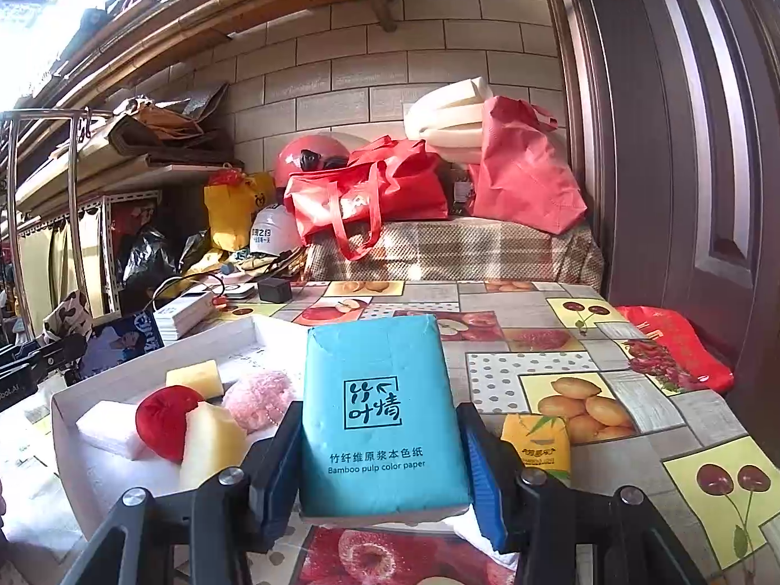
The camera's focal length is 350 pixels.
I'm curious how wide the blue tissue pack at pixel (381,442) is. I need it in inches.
1.8 inches
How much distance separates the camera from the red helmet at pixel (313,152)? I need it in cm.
91.0 centimetres
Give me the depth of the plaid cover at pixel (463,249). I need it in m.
0.796 metres
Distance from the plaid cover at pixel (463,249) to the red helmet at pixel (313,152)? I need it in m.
0.516 metres
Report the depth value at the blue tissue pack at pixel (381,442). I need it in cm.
9.8 centimetres
